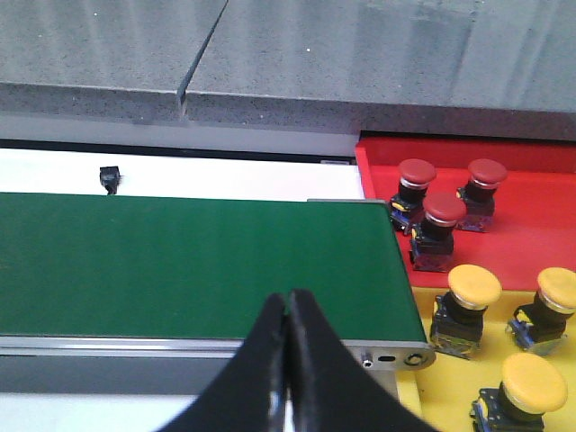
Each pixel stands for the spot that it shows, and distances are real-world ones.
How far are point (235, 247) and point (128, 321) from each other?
9.9cm

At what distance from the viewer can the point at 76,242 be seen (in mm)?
359

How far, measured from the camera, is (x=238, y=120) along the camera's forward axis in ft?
1.789

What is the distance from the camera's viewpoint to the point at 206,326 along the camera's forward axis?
0.994ft

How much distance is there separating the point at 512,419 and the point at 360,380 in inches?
10.67

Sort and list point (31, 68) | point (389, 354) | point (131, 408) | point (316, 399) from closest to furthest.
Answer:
point (316, 399) < point (389, 354) < point (131, 408) < point (31, 68)

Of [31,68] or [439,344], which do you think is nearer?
[439,344]

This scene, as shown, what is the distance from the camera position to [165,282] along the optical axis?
33.1 centimetres

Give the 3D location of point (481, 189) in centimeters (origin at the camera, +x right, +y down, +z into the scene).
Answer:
(20.0, -1.6, 45.5)

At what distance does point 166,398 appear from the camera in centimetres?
33.6

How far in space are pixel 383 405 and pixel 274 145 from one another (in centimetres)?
53.3

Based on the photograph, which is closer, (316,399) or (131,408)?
(316,399)

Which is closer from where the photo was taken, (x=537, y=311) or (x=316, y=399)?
(x=316, y=399)

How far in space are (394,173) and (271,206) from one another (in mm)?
236

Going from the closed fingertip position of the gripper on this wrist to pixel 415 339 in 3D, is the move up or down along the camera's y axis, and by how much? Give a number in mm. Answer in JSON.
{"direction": "down", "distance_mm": 59}

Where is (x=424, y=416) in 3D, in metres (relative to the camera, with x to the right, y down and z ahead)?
(0.103, 0.156, 0.330)

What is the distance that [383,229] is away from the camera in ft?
1.271

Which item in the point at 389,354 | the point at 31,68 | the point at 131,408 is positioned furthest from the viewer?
the point at 31,68

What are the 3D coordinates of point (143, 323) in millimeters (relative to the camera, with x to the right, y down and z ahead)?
(-96, 80, 303)

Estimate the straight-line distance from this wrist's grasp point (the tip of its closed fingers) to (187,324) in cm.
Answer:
20.5

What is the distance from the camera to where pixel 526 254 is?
46.6 centimetres

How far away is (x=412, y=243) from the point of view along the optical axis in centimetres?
43.9

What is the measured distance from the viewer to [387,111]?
53.3cm

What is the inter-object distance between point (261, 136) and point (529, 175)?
0.353m

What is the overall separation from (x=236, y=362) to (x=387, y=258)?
0.296m

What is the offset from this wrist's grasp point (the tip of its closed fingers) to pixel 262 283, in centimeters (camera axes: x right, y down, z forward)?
(-2.0, 2.7, 21.9)

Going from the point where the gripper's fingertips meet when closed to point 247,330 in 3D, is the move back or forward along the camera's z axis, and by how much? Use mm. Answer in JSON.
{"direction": "forward", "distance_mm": 185}
